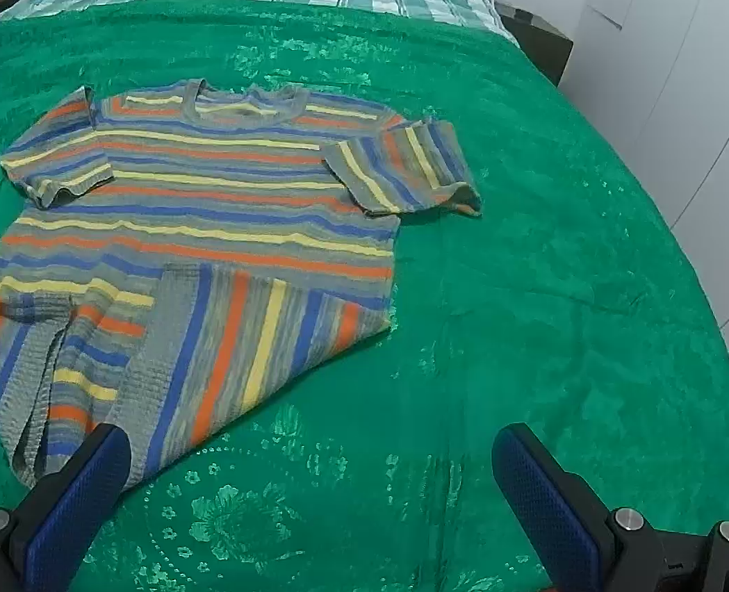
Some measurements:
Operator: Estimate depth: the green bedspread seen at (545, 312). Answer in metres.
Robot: 0.360 metres.
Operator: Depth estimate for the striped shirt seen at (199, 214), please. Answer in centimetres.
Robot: 35.5 centimetres.
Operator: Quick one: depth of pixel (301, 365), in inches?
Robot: 10.6 inches.
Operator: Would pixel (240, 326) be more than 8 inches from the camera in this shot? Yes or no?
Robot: Yes.
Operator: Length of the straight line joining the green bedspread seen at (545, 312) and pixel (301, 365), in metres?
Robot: 0.223 metres.
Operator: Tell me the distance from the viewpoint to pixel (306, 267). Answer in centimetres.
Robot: 33.2 centimetres.
